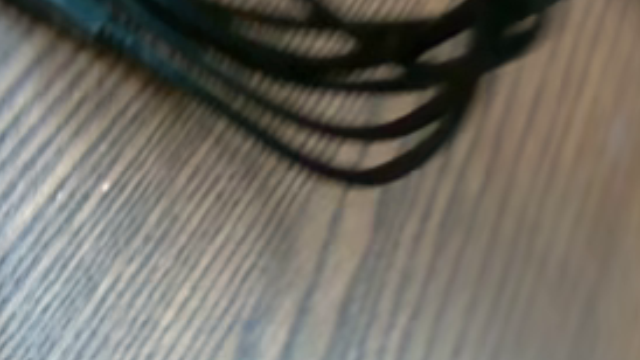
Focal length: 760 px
Input: How much more distant from the viewpoint is the point at <613, 312> than the point at <181, 190>, in centimeters? Reply in plain English.
Output: Around 7.4 centimetres deeper.
Input: I'd like the distance from the camera to the point at <582, 111>. (in centimeters) Reply in plain English.
Output: Depth: 27.4 centimetres.
Input: How far away does the point at <419, 319> sit from the point where this was shot, in centimeters? Reply in plain English.
Output: The point at <419, 319> sits about 22.2 centimetres away.
Input: Depth estimate for the point at <237, 216>, please. (in centimeters) Reply in plain English.
Output: The camera is 19.8 centimetres from the point at <237, 216>.
